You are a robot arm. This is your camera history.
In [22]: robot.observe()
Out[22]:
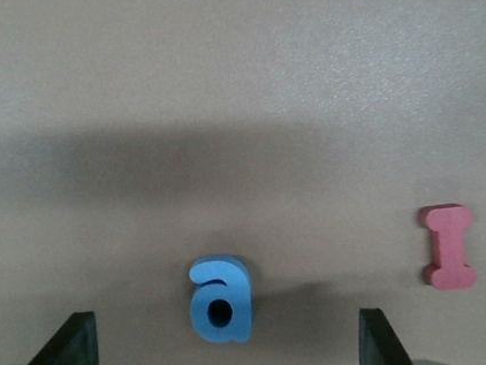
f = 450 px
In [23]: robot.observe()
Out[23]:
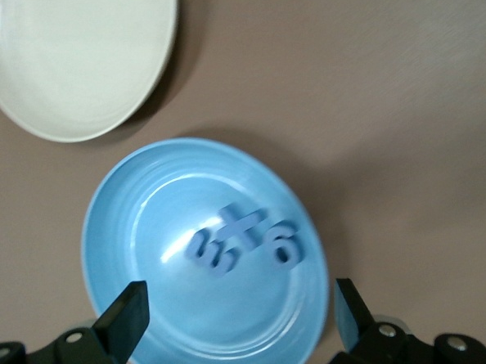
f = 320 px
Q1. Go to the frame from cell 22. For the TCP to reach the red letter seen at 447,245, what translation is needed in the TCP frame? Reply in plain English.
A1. It needs 0.083 m right, 0.024 m up and 0.009 m forward.

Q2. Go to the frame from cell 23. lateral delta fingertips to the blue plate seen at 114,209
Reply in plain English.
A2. Roughly 0.111 m left for the blue plate seen at 114,209.

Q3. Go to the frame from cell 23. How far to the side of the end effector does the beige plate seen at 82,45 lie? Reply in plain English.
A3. 0.141 m left, more or less.

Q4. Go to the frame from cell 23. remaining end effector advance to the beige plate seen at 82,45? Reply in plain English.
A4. The beige plate seen at 82,45: 0.121 m.

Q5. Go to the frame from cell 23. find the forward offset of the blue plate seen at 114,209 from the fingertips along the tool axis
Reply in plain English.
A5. Estimated 0.100 m.

